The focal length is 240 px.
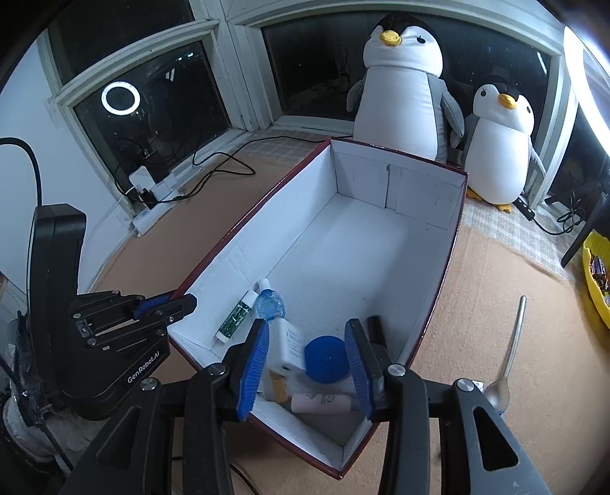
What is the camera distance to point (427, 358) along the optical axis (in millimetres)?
209

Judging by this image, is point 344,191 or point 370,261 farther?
point 344,191

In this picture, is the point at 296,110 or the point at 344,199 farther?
the point at 296,110

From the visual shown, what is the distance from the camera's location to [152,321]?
13.9cm

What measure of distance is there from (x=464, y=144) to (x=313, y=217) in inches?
11.68

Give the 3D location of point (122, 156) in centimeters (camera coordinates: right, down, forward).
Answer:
(-38.0, -22.4, 33.9)

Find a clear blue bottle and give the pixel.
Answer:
(271, 305)

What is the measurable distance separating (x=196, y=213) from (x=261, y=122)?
1.186 feet

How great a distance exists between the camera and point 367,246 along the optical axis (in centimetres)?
29.9

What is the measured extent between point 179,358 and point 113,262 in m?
0.321

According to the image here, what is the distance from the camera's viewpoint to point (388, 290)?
10.29 inches

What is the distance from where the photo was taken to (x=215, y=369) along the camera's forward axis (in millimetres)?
76

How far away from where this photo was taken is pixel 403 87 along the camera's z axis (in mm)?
252

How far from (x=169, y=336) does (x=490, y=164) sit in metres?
0.460

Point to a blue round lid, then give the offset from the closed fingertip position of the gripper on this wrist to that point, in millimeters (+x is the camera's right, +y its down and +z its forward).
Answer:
[324, 358], offset (17, 55, 88)

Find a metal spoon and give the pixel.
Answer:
(498, 393)

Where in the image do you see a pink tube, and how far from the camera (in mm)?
(324, 404), 186 mm

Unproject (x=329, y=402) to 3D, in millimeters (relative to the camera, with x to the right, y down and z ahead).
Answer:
(22, 125, 186)

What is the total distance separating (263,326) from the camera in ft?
0.363

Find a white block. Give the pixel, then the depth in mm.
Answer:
(288, 343), 215 mm

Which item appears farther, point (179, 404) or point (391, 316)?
point (391, 316)

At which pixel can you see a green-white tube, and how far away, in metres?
(235, 318), 0.259 metres

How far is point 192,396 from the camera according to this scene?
0.201 ft
